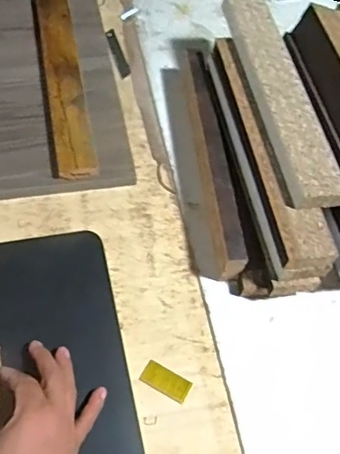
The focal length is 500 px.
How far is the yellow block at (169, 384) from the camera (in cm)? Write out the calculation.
Edge pixels: (144, 368), (188, 394)
Actual size ≈ 5.1 cm
Size in the image = √((188 − 144)² + (394 − 368)²) = 51 px
Depth = focal length × actual size / size in the image = 500 × 5.1 / 51 = 50.0 cm
